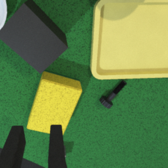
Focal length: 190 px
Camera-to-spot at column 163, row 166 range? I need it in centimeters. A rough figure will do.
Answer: 46 centimetres
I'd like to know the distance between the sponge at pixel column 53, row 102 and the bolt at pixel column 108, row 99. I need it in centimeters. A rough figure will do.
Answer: 10 centimetres
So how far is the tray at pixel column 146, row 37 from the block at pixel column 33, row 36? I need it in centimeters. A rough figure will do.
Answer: 18 centimetres
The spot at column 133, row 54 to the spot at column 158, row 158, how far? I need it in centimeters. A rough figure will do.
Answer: 26 centimetres
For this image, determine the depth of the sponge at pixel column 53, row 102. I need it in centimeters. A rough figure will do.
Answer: 29 centimetres
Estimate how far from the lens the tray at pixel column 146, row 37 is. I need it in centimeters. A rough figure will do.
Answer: 30 centimetres
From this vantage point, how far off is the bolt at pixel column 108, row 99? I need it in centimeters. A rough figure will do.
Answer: 33 centimetres
